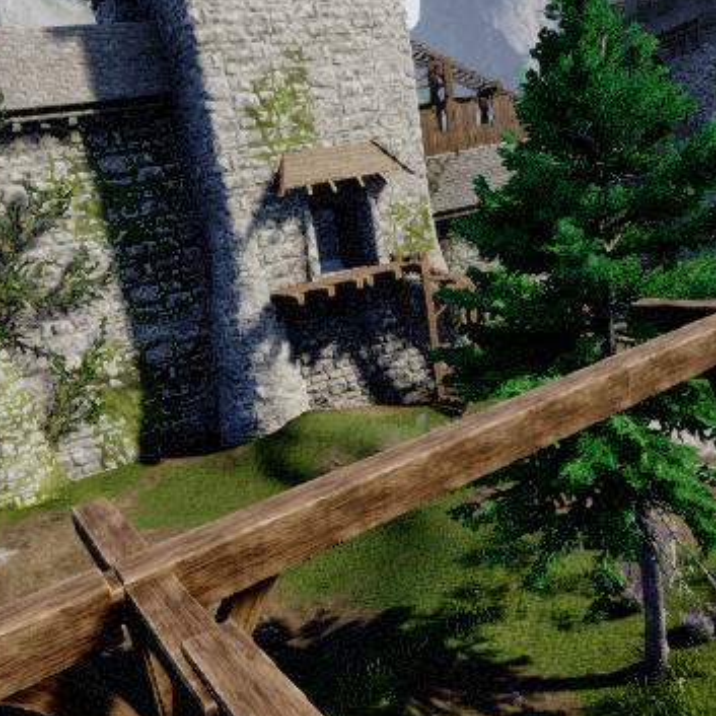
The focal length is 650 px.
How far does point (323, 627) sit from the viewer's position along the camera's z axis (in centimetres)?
1438

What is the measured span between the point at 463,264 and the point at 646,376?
28.7 metres

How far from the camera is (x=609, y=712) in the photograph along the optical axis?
1083 cm

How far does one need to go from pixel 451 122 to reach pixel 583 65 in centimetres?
2542

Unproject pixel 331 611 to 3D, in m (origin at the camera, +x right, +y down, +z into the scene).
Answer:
(-0.68, 5.95, 15.03)

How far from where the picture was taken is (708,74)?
34.3 metres

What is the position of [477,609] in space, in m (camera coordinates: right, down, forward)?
(2.32, 5.08, 13.35)

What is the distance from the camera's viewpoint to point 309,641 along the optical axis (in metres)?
14.0

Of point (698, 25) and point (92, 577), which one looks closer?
point (92, 577)

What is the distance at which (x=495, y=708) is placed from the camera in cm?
1125

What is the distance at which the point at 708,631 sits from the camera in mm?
12363

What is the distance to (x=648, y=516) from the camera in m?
10.9

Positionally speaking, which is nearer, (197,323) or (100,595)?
(100,595)

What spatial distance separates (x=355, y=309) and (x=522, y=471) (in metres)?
18.3

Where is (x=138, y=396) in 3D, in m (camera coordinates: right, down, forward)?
(-8.97, 1.58, 25.36)

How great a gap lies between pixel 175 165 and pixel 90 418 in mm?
10604

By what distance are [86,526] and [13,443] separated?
20.9 m

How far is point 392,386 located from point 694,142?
20.6m

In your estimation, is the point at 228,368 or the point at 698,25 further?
the point at 698,25

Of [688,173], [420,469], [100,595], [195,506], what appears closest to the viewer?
[100,595]

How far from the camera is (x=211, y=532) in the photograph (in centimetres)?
349

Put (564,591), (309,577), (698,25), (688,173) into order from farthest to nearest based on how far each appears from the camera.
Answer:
1. (698,25)
2. (309,577)
3. (564,591)
4. (688,173)

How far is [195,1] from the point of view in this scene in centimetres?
2223
